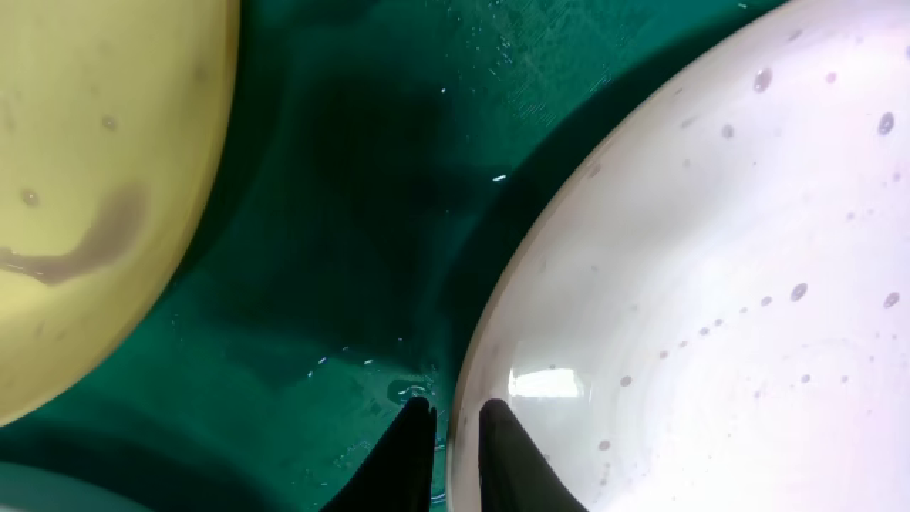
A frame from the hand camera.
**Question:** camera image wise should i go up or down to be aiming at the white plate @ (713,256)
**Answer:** Move the hand up.

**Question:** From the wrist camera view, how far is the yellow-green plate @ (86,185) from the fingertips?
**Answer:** About 8.3cm from the yellow-green plate @ (86,185).

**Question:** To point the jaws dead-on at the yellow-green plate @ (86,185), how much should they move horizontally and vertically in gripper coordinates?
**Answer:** Move 6.7cm to the left and 4.7cm up.

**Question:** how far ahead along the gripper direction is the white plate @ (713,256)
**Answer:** 1.7cm along the approach axis.

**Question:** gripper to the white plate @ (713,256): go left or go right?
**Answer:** Confirmed: right.

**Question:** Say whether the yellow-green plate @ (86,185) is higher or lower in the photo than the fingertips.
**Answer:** In the photo, the yellow-green plate @ (86,185) appears higher than the fingertips.

